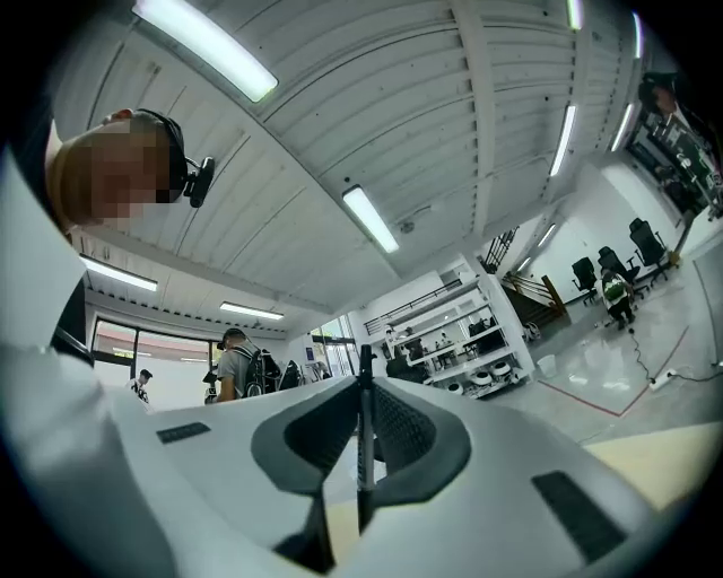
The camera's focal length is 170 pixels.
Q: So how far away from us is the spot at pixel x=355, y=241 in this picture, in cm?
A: Approx. 250.0 cm.
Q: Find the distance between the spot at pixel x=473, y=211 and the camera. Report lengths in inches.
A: Approx. 101.2 in.
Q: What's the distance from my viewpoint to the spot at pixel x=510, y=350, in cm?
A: Approx. 227.1 cm.
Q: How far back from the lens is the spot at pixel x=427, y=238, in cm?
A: Approx. 294.7 cm.
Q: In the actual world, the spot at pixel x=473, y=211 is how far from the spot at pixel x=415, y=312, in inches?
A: Approx. 84.4 in.
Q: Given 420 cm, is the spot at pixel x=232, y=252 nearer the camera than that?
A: Yes.
